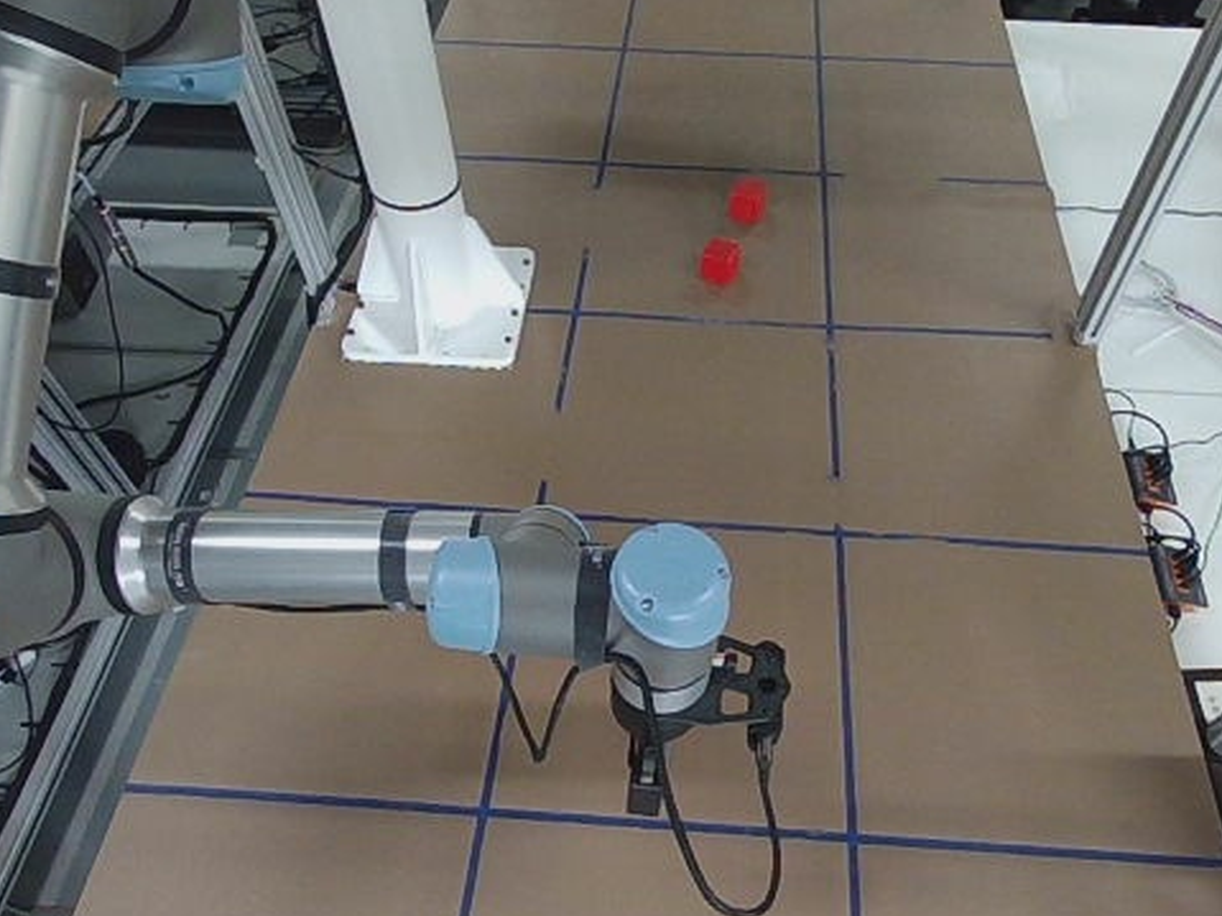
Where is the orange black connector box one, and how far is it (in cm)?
(1149, 468), 138.5 cm
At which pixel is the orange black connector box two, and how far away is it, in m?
(1174, 557), 1.298 m
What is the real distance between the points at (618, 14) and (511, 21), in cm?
23.2
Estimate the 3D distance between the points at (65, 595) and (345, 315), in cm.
87.8
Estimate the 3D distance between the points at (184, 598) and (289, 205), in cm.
80.0
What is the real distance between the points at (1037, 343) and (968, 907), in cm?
87.7
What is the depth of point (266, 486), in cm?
127.7
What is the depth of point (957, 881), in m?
0.982
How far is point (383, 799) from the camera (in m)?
1.031
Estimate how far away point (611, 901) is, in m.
0.972
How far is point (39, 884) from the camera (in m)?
1.803
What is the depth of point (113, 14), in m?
0.553
